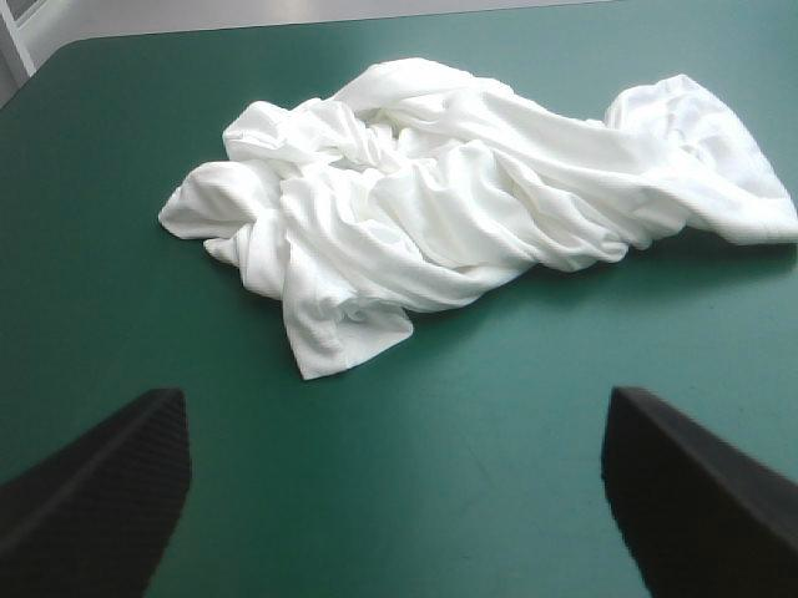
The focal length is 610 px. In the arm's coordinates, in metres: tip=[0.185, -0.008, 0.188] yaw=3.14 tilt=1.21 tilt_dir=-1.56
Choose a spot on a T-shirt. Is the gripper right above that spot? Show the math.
T-shirt: at (474, 201)
Going straight down, the gripper lands: below the picture
Offset right in the picture ≈ 0.041 m
Offset up in the picture ≈ 0.203 m
Picture right, in the arm's axes = (cos(yaw), sin(yaw)) = (cos(3.14), sin(3.14)) = (-1.000, 0.002)
Picture up, in the arm's axes = (-sin(yaw), cos(yaw)) = (-0.002, -1.000)
Move = offset right * picture right + offset up * picture up = 0.041 * (-1.000, 0.002) + 0.203 * (-0.002, -1.000) = (-0.041, -0.203) m
New position = tip + move = (0.185, -0.008) + (-0.041, -0.203) = (0.144, -0.211) m
Length of the move = sqrt((-0.041)^2 + (-0.203)^2) = 0.207 m
Lined up (within 0.02 m)? 0.207 >= 0.02, so no
